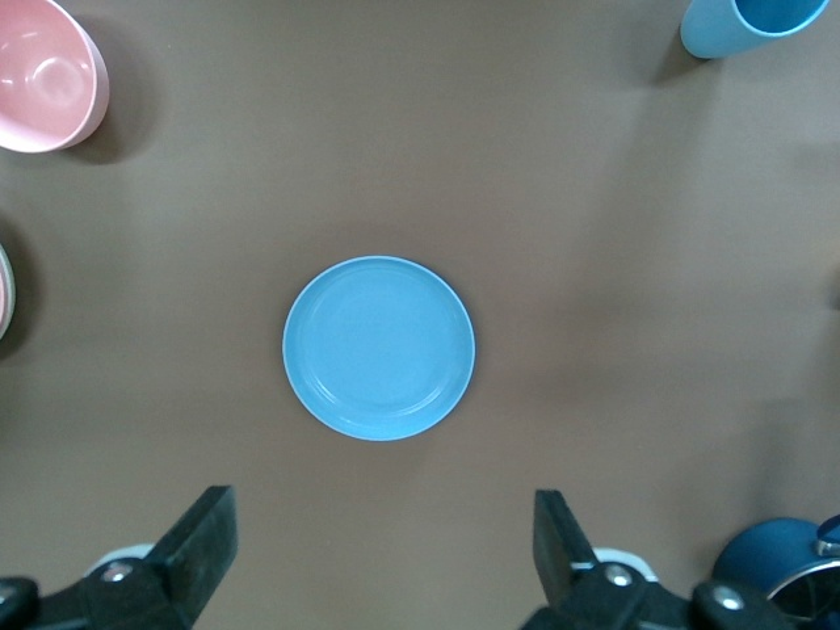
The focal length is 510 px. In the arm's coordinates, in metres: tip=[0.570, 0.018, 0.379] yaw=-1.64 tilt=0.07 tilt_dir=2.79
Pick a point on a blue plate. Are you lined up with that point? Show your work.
Blue plate: at (377, 335)
Spot straight below the gripper: (416, 308)
Error right in the picture: about -0.042 m
Error up in the picture: about -0.029 m
Picture right, in the arm's axes = (cos(yaw), sin(yaw)) = (cos(-1.64), sin(-1.64)) = (-0.069, -0.998)
Picture up, in the arm's axes = (-sin(yaw), cos(yaw)) = (0.998, -0.069)
Move = error right * picture right + error up * picture up = -0.042 * (-0.069, -0.998) + (-0.029) * (0.998, -0.069) = (-0.026, 0.044) m
Target = tip + move = (0.570, 0.018) + (-0.026, 0.044) = (0.544, 0.062) m
Length of the move = sqrt((-0.026)^2 + 0.044^2) = 0.051 m
Lined up (within 0.02 m)? 0.051 >= 0.02, so no
